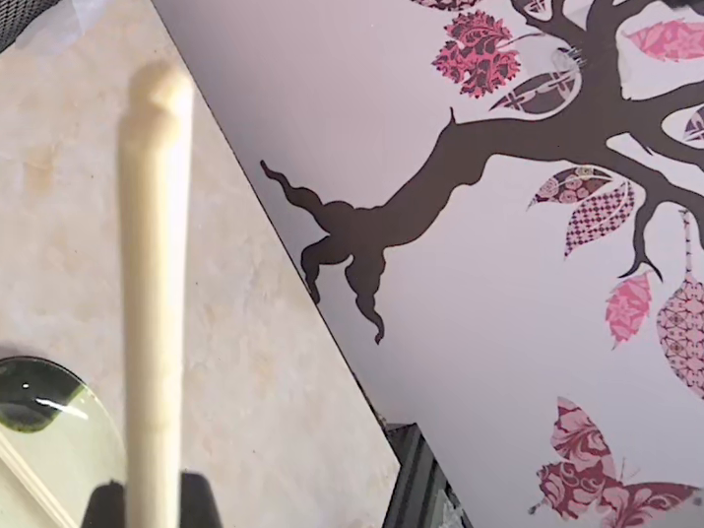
* **the surface at column 280, row 67 range from camera:** 84.2 cm
* **more remote of the surface at column 13, row 426 and the surface at column 530, row 486:** the surface at column 530, row 486
* **the surface at column 281, row 292 rearward offset from the surface at column 93, row 154:** 22.4 cm
* **straight-line distance the surface at column 530, row 486 to the surface at column 378, row 122:** 44.3 cm
* **measured depth of the surface at column 530, row 317:** 88.1 cm
